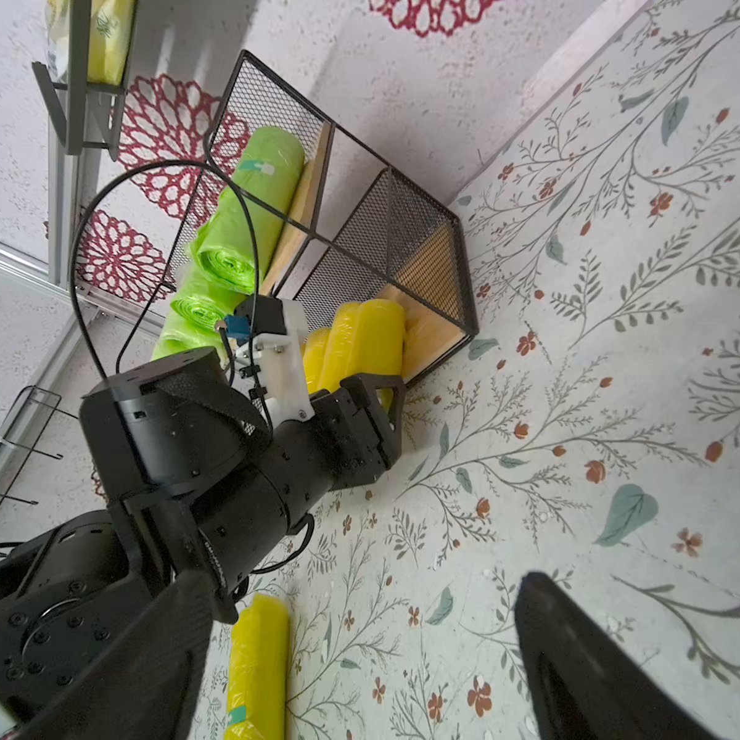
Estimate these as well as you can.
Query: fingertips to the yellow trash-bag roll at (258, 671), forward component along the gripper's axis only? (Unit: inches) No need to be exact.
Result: Close to 6 in.
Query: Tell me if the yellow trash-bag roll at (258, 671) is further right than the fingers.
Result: nope
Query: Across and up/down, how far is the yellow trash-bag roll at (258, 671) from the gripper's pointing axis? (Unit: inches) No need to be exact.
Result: You'd move 4 in left and 12 in down.
